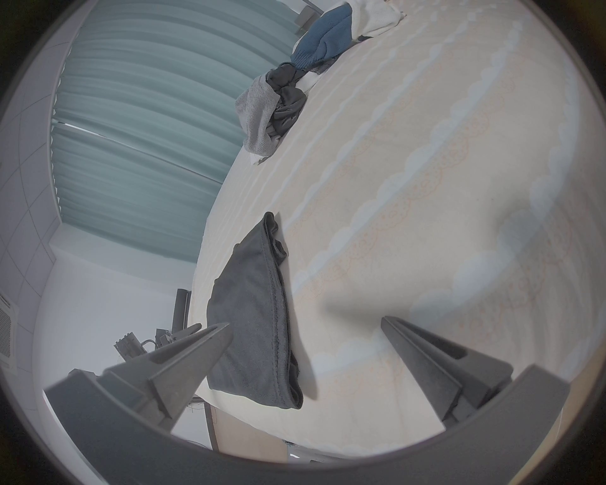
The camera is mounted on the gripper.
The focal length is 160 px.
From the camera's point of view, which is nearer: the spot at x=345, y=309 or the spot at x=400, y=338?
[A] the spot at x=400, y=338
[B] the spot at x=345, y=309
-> [A] the spot at x=400, y=338
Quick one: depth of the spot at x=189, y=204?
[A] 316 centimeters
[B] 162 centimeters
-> [B] 162 centimeters
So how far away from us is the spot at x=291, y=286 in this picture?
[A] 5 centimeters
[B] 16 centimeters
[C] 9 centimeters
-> [B] 16 centimeters
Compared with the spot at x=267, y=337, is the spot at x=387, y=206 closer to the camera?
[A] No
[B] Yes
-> [B] Yes
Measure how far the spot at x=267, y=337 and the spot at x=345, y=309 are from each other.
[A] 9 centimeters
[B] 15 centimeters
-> [A] 9 centimeters
